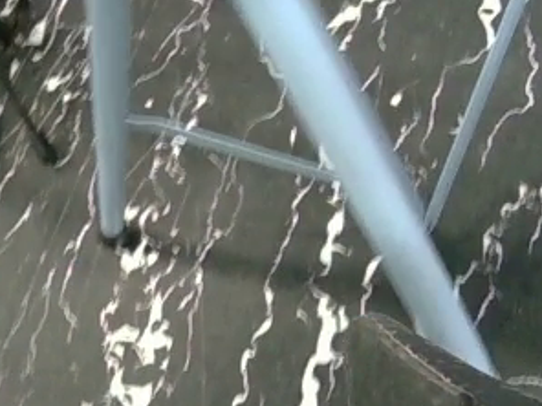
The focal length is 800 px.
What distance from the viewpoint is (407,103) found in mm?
443

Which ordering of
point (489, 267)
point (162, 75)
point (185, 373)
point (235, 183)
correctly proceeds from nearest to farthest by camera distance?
point (489, 267)
point (185, 373)
point (235, 183)
point (162, 75)

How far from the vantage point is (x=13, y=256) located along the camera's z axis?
19.64 inches

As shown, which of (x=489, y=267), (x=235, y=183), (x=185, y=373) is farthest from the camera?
(x=235, y=183)

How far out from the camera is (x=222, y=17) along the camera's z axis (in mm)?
507

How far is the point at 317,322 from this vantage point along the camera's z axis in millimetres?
417

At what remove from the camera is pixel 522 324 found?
15.12 inches

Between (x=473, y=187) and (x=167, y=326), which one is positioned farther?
(x=167, y=326)

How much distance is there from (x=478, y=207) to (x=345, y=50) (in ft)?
0.403

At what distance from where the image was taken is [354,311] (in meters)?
0.413

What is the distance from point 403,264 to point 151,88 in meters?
0.327

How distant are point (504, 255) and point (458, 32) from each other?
0.128 m

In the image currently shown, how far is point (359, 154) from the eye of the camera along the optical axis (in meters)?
0.194

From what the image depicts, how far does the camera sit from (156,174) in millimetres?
483

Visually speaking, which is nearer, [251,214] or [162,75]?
[251,214]

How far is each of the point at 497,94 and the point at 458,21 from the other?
50 millimetres

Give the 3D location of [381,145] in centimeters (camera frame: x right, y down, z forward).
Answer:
(2.6, -1.4, 19.7)

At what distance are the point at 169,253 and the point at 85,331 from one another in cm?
7.0

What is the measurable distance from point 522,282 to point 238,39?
0.729ft

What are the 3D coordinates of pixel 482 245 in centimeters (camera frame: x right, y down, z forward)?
(10.1, 2.1, 40.4)

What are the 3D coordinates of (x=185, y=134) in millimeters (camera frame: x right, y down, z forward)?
(-52, -41, 476)

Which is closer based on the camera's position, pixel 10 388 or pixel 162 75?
pixel 10 388

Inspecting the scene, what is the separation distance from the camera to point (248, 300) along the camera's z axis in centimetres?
43.3
